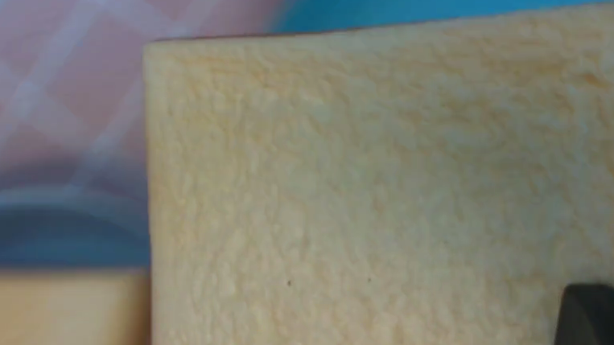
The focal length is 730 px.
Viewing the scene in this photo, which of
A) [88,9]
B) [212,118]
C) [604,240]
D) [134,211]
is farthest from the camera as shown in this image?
[88,9]

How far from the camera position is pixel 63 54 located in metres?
0.311

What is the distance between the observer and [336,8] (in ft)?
0.922

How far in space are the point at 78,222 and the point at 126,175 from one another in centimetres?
2.7

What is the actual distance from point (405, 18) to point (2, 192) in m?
0.180

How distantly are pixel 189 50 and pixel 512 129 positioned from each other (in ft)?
0.201

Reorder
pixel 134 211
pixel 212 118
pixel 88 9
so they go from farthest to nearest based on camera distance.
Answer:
pixel 88 9 → pixel 134 211 → pixel 212 118

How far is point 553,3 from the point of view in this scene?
0.864 ft

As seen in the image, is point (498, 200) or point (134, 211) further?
point (134, 211)

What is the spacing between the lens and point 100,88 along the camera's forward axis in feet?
1.001

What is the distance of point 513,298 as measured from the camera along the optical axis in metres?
0.122

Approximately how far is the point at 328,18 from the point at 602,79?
17.9cm

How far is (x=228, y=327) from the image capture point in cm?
14.4

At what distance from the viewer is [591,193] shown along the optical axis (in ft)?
0.375

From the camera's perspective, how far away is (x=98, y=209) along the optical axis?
282 mm

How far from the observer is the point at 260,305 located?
14.1 cm

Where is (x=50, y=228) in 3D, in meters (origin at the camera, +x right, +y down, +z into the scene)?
(-0.099, 0.022, 0.287)

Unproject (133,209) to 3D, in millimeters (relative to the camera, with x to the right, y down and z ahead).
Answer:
(-67, 14, 286)

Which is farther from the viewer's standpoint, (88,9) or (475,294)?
(88,9)

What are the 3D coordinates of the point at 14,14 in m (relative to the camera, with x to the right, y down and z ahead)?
(-0.123, -0.067, 0.311)

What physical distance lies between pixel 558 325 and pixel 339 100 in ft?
0.172

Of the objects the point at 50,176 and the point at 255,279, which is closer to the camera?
the point at 255,279
